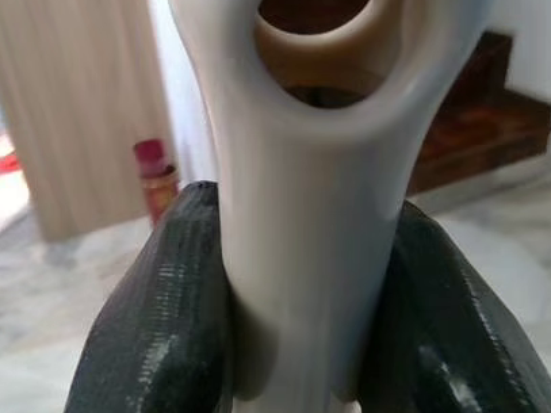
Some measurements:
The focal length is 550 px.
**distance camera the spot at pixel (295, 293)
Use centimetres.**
Roughly 6.4 cm.

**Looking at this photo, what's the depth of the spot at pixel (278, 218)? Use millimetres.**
Roughly 59 mm.

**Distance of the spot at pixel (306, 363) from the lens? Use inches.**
Roughly 2.8 in.

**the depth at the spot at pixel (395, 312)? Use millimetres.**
Roughly 71 mm.

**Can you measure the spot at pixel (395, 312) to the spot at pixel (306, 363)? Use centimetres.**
Roughly 1.3 cm.

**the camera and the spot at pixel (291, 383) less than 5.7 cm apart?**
No.

